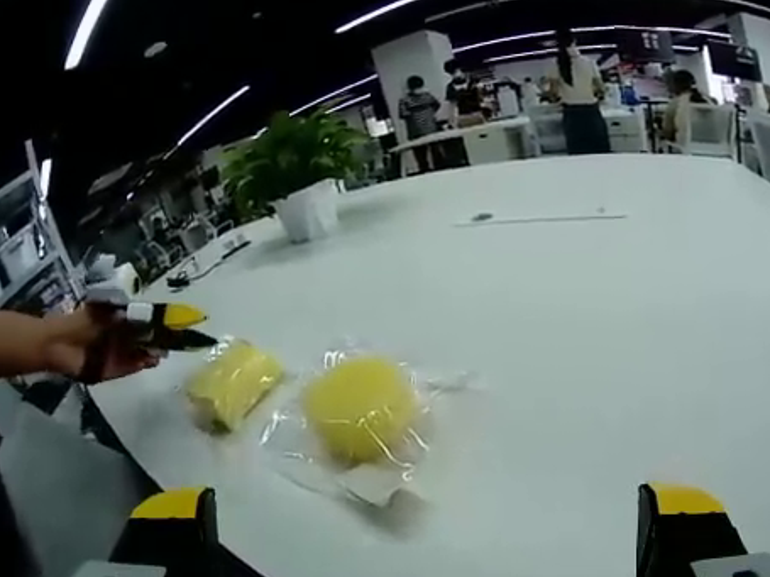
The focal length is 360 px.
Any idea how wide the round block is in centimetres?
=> 8.0 cm
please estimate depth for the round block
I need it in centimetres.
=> 23.4 cm
